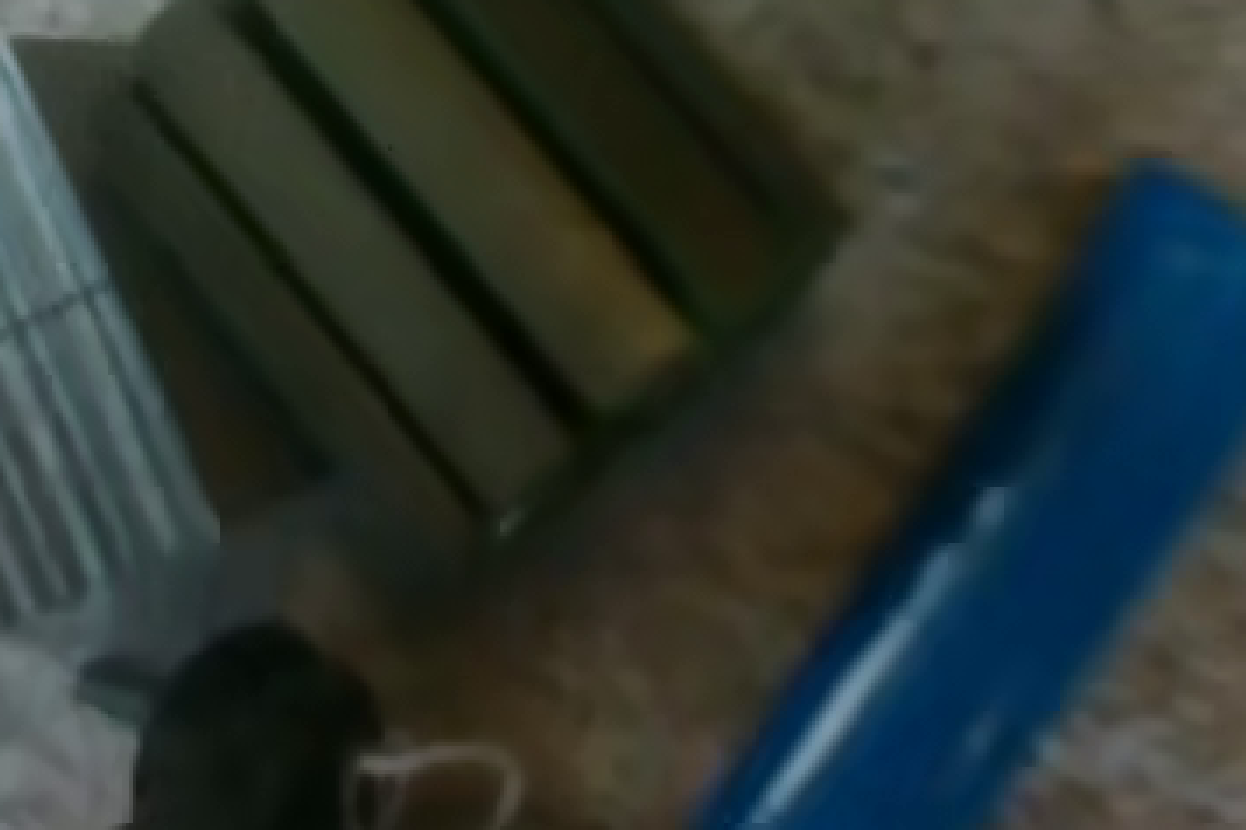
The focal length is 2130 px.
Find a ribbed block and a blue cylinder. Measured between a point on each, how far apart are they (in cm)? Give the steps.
Ribbed block: pixel (484, 180), depth ≈ 14.1 cm
Blue cylinder: pixel (1023, 555), depth ≈ 15.3 cm
Difference across the image ≈ 4.6 cm
Depth difference = 15.3 − 14.1 = 1.2 cm
Total distance = √(difference across the image² + depth difference²) = √(4.6² + 1.2²) = 4.8 cm
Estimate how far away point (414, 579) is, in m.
0.18
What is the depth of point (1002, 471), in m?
0.15
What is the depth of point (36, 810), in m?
0.18
